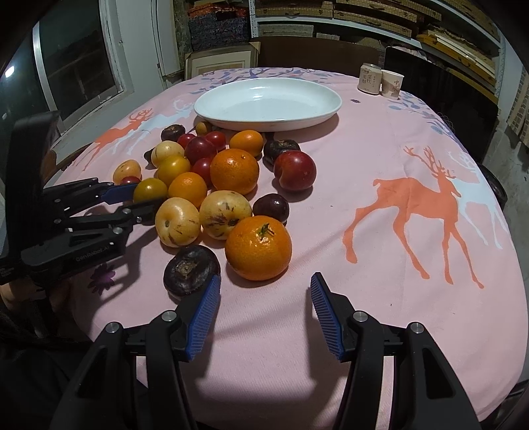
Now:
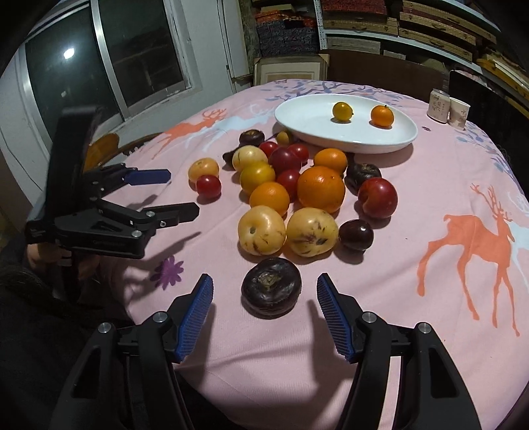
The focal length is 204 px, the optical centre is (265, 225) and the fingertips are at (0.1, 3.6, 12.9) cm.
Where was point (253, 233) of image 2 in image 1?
[167, 226]
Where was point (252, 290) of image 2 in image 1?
[172, 280]
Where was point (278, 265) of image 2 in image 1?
[194, 252]
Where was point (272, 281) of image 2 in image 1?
[190, 269]
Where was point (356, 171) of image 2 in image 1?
[272, 148]
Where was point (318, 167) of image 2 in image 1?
[230, 149]
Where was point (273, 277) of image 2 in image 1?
[190, 265]
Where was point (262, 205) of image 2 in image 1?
[174, 196]
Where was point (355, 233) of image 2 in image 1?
[267, 207]
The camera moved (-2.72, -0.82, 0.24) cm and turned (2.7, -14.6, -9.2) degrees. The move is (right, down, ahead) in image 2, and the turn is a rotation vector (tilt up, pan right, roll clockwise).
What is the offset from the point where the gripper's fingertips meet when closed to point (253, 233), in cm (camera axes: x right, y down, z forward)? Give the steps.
Same point in image 1: (167, 226)
Lens distortion: too large to triangulate
Depth by eye ≈ 16.0 cm
Right of the camera = (x - centre x) × depth / focal length = (253 - 265) × 16.0 / 204 = -0.9 cm
Down from the camera = (y - centre y) × depth / focal length = (233 - 225) × 16.0 / 204 = 0.6 cm
Offset = (right, down, depth) - fingertips = (-0.9, 0.6, 16.0) - (0.1, 3.6, 12.9) = (-1.0, -3.0, 3.1) cm
Is that point where the fingertips would close? no
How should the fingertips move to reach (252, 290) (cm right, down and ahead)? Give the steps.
Same point in image 1: (172, 280)
Lens distortion: too large to triangulate
Depth by eye ≈ 13.3 cm
Right of the camera ≈ -0.9 cm
Down from the camera ≈ 4.4 cm
Offset = (right, down, depth) - fingertips = (-0.9, 4.4, 13.3) - (0.1, 3.6, 12.9) = (-1.0, 0.8, 0.4) cm
Is that point where the fingertips would close? yes
